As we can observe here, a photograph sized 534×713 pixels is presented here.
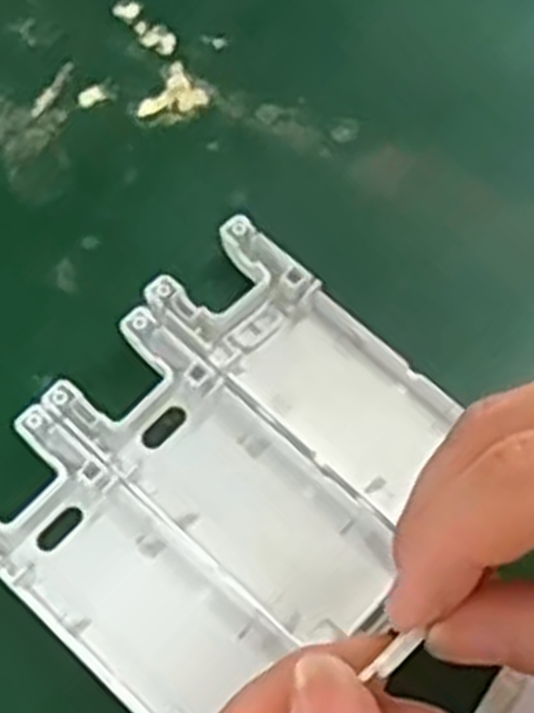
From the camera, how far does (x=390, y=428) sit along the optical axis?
11.35 inches

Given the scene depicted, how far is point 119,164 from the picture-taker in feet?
1.07

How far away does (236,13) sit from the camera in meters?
0.35

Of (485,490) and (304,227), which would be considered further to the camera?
(304,227)

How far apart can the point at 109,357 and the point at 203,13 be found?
12.9cm

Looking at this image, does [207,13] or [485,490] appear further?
[207,13]

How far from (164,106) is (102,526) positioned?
0.457ft

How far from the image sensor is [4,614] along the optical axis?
25.7cm

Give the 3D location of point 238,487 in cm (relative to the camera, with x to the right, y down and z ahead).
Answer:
(-0.8, 3.5, 27.9)

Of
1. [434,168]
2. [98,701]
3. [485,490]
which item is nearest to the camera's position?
[485,490]

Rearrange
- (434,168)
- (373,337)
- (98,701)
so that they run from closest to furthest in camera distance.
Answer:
1. (98,701)
2. (373,337)
3. (434,168)

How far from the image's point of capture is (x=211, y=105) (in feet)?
1.11

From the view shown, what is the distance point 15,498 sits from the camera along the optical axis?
27.4cm

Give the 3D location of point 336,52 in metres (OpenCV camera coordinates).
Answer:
(0.022, -0.098, 0.349)

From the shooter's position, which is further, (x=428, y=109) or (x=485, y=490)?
(x=428, y=109)

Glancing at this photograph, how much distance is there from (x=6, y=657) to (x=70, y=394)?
69mm

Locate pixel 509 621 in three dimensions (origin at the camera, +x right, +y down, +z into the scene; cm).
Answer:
(4.3, 4.7, 19.3)

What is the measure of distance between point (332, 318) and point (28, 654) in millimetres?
122

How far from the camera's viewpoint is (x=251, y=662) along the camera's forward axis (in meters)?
0.26

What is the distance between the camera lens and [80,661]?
0.25 metres

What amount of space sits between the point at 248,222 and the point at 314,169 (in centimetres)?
3.7

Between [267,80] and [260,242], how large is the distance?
68 millimetres

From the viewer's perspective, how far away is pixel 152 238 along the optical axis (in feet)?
1.03
